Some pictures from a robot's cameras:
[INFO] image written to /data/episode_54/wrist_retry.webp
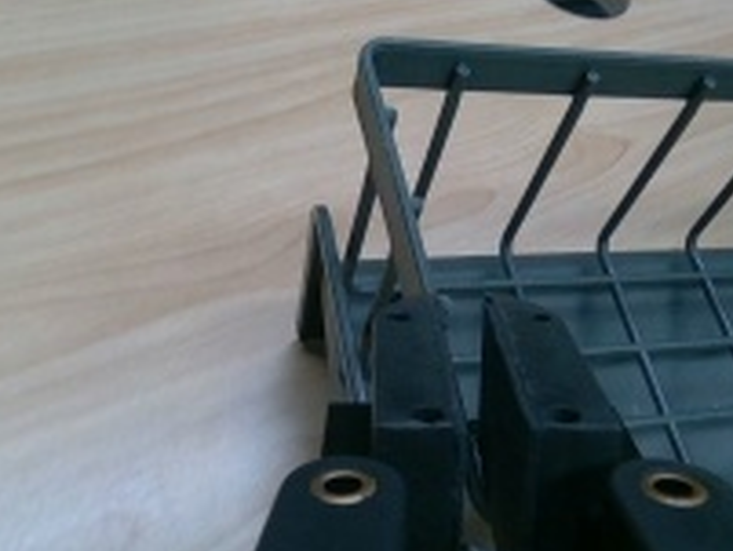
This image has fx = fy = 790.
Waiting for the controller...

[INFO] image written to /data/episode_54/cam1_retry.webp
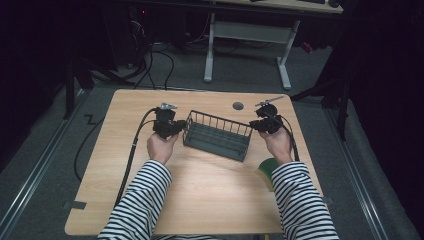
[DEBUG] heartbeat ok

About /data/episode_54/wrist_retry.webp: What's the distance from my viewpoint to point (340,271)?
Its depth is about 19.8 cm.
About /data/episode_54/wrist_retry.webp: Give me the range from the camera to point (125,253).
The camera is 23.1 cm from point (125,253).
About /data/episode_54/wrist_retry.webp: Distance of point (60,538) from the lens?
18.2 cm from the camera.
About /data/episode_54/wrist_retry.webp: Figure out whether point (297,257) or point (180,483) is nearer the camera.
Pretty sure it's point (180,483).
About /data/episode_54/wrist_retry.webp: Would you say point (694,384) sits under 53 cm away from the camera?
yes
